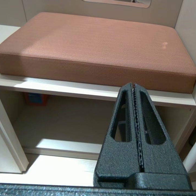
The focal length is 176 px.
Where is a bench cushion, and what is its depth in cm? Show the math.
Location: (95, 51)
Edge pixels: (3, 41), (192, 60)
Span in the image = √((192 - 3)² + (60 - 41)²) = 190 px
Real span ≈ 66.2 cm
Distance from the camera = focal length × real span / span in the image = 176 × 66.2 / 190 = 61.3 cm
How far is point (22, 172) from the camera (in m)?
0.775
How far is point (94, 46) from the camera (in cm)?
62.6
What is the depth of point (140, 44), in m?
0.673
